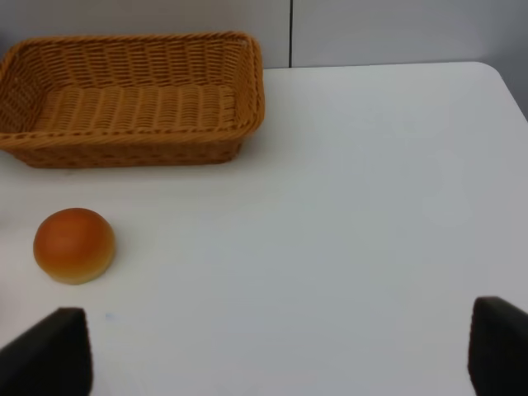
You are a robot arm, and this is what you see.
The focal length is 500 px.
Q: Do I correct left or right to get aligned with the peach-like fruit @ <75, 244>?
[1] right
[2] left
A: 2
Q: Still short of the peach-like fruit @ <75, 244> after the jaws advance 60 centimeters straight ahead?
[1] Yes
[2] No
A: 2
